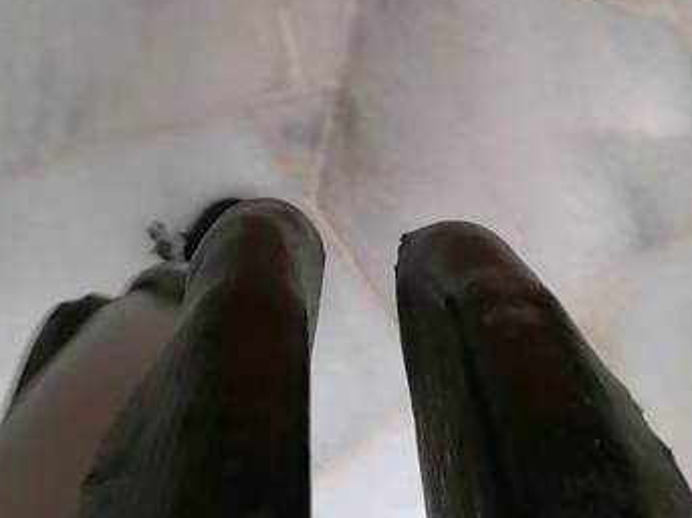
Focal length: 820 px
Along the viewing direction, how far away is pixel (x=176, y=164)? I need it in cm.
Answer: Roughly 62.6 centimetres
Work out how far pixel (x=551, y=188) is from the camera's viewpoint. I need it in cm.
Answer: Roughly 65.2 centimetres
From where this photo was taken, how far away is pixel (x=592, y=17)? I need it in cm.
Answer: Roughly 63.6 centimetres
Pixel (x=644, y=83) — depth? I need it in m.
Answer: Roughly 0.646 metres
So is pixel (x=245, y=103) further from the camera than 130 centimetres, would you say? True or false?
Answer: False
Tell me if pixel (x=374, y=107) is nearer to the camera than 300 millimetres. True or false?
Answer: False
